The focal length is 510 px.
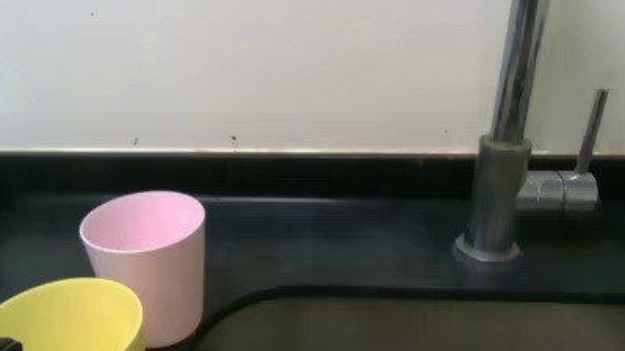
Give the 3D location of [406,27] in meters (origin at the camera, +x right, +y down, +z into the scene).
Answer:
(0.081, -0.129, 0.462)

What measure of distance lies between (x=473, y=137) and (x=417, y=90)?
0.072 m

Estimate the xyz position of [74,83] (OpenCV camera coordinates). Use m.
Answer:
(-0.233, -0.089, 0.488)

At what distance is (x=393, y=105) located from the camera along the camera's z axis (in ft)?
1.606

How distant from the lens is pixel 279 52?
18.60 inches

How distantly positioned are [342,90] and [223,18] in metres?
0.126

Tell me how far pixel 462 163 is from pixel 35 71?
1.375ft

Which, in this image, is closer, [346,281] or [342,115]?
[346,281]

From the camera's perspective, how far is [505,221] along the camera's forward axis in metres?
0.407

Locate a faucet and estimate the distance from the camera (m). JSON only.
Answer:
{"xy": [513, 97], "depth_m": 0.376}

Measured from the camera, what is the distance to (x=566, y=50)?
0.469m

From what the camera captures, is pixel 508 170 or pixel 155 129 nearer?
pixel 508 170

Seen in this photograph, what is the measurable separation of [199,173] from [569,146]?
0.354 m

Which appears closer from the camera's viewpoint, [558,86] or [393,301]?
[393,301]

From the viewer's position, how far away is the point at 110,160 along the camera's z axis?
1.644 ft

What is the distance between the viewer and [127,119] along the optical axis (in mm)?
501

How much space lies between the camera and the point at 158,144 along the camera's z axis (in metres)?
0.510

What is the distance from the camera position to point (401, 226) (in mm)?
465

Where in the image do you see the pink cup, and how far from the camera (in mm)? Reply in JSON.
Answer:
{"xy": [148, 264], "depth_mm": 288}
